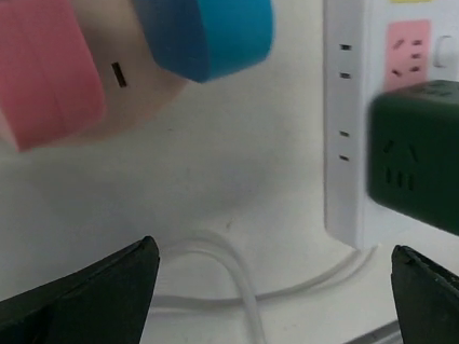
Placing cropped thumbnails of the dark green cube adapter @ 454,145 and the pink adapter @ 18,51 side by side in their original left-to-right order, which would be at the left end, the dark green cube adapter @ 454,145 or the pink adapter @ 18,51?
the pink adapter

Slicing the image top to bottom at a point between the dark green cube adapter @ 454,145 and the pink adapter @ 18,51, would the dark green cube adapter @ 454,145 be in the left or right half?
right

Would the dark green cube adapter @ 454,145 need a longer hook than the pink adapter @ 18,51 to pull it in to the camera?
yes

